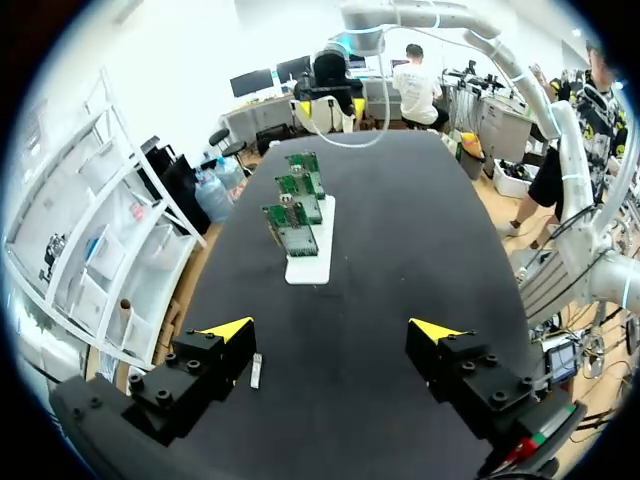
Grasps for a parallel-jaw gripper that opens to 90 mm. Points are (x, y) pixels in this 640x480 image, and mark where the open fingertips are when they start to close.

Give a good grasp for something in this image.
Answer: [[259, 211], [308, 212]]

